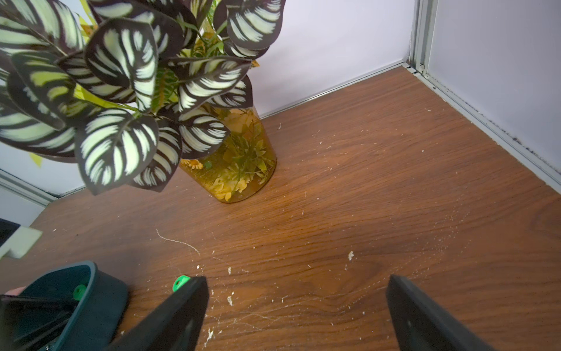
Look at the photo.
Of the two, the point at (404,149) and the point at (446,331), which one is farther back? point at (404,149)
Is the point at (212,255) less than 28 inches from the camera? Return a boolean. true
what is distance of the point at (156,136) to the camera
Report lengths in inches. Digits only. 5.4
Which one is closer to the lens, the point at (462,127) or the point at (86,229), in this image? point at (462,127)
